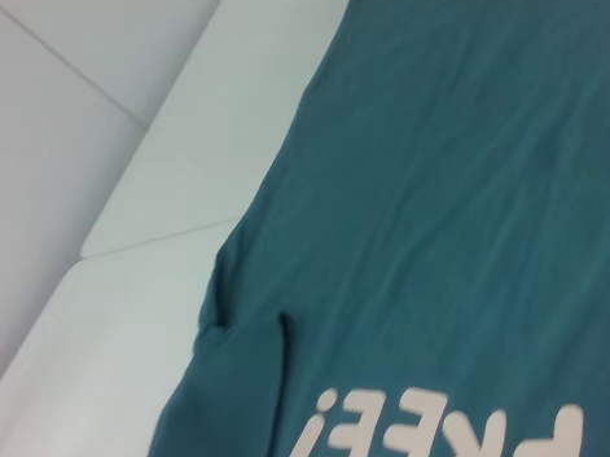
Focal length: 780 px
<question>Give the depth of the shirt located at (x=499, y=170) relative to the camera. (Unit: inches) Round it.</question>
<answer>~18 in</answer>
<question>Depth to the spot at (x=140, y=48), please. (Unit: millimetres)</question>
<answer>~1064 mm</answer>
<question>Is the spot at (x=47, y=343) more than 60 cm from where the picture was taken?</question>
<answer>Yes</answer>
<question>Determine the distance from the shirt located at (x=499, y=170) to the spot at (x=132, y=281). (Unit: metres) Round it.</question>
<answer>~0.42 m</answer>
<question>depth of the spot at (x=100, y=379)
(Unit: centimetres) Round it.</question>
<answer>~68 cm</answer>
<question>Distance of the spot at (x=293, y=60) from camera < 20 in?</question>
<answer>No</answer>
